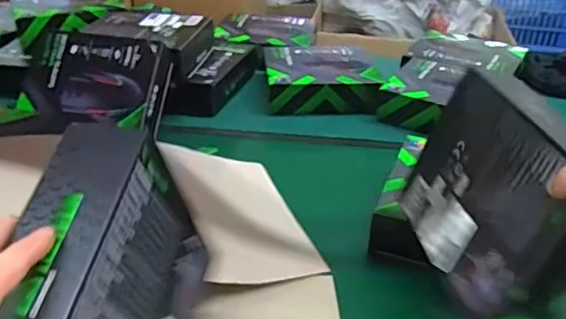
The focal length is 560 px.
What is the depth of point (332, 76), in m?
0.898
